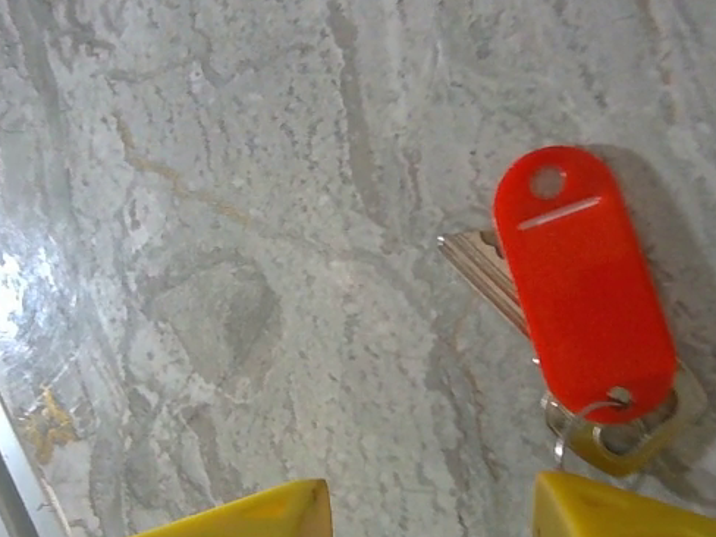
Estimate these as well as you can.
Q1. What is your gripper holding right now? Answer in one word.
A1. Nothing

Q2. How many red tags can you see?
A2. There is one red tag.

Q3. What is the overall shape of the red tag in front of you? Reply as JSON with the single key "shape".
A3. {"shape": "rounded rectangle"}

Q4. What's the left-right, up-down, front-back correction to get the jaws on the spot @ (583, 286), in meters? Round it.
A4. right by 0.03, up by 0.03, forward by 0.02

